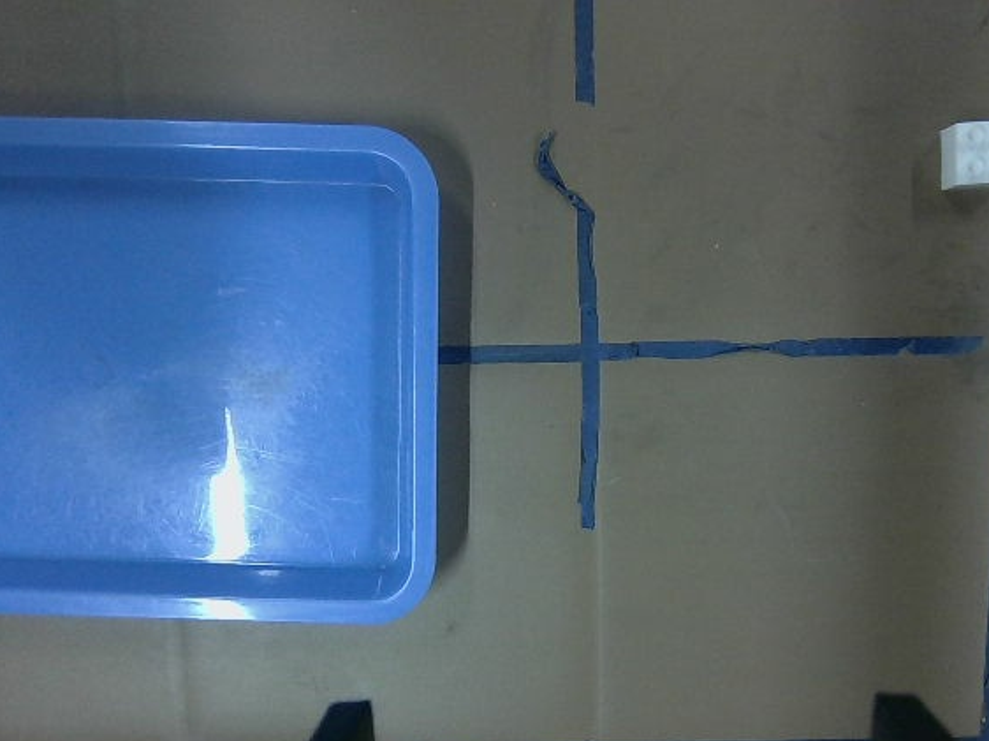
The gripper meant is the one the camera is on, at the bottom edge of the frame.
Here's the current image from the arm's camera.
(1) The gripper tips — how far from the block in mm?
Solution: 390
